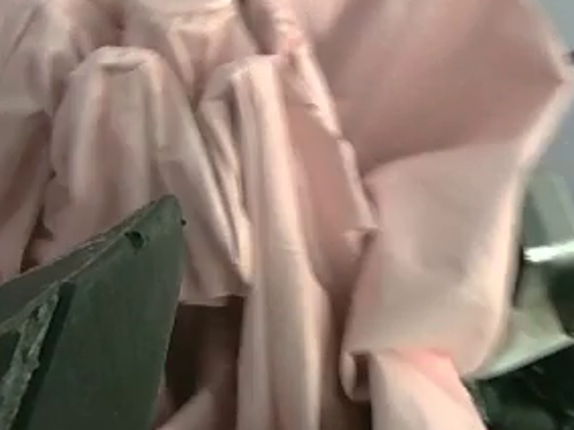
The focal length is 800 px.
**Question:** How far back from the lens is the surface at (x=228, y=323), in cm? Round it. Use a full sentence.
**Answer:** The depth of the surface at (x=228, y=323) is 20 centimeters.

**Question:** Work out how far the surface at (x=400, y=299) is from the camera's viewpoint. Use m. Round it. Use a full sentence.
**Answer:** The surface at (x=400, y=299) appears at a camera distance of 0.20 meters.

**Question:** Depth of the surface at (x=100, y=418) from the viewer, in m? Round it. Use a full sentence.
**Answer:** Along the camera's viewing axis, the surface at (x=100, y=418) is 0.12 meters out.

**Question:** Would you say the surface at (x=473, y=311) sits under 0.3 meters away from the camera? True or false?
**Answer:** True.

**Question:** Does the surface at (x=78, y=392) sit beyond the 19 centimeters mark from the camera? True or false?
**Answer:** False.

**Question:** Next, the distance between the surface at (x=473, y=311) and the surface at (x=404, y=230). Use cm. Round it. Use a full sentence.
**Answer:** Taking depth into account, the surface at (x=473, y=311) and the surface at (x=404, y=230) are 3 centimeters apart.

